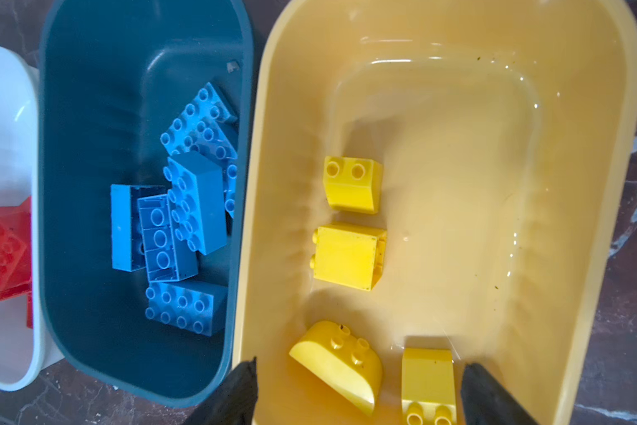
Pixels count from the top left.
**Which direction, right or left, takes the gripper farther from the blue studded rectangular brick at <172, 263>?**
right

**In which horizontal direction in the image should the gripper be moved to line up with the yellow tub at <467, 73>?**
right

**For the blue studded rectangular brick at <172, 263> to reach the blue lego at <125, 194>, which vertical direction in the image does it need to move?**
up

